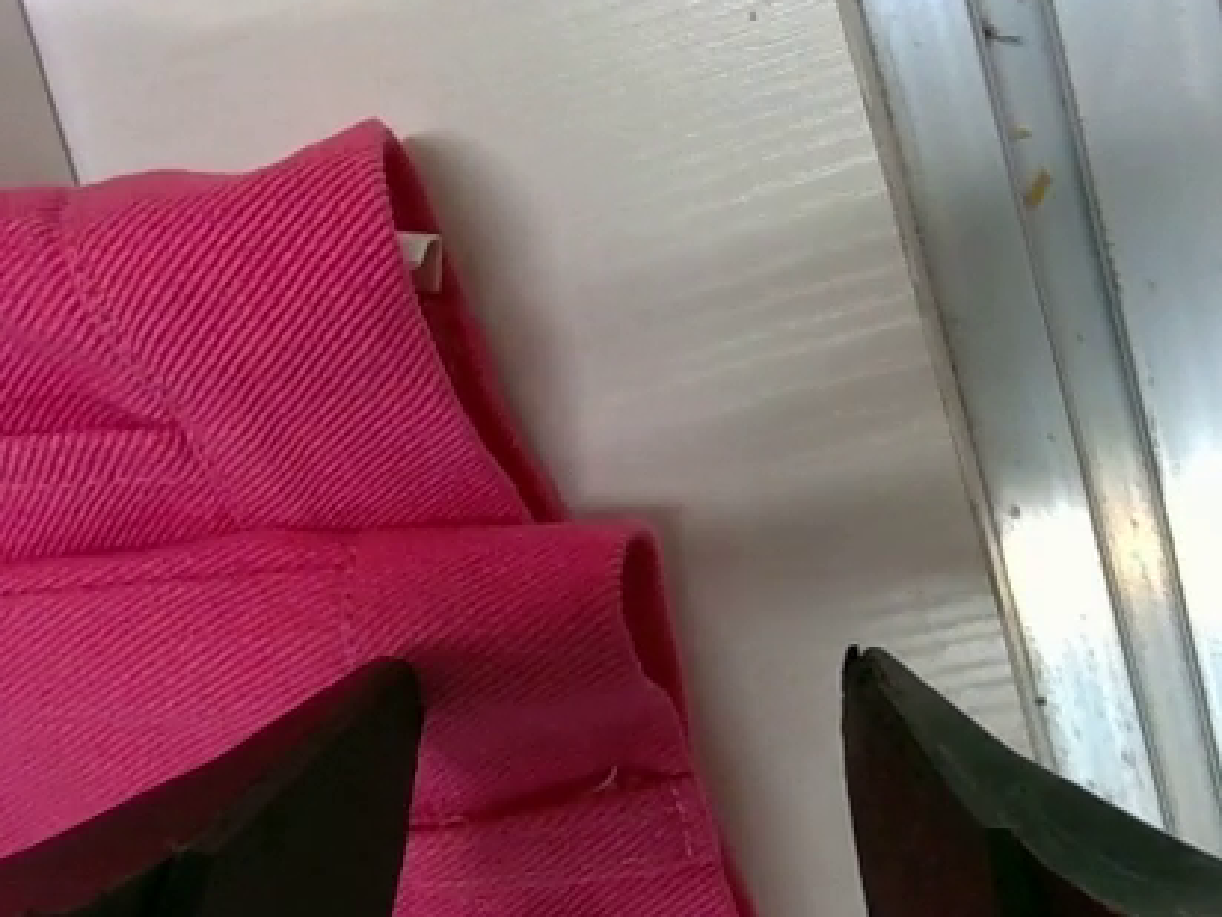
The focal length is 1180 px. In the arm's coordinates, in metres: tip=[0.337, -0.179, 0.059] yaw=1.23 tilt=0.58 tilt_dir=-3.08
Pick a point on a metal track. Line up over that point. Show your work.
Metal track: pixel (1202, 250)
Going straight down, the gripper lands at: (636, 668)
Error right in the image: about 0.068 m
Error up in the image: about 0.050 m
Image right, in the arm's axes = (cos(yaw), sin(yaw)) = (cos(1.23), sin(1.23)) = (0.334, 0.942)
Image up, in the arm's axes = (-sin(yaw), cos(yaw)) = (-0.942, 0.334)
Move = error right * image right + error up * image up = 0.068 * (0.334, 0.942) + 0.050 * (-0.942, 0.334) = (-0.024, 0.081) m
Target = tip + move = (0.337, -0.179) + (-0.024, 0.081) = (0.313, -0.098) m
Length of the move = sqrt((-0.024)^2 + 0.081^2) = 0.084 m
Already lined up (within 0.02 m)? 0.084 >= 0.02, so no
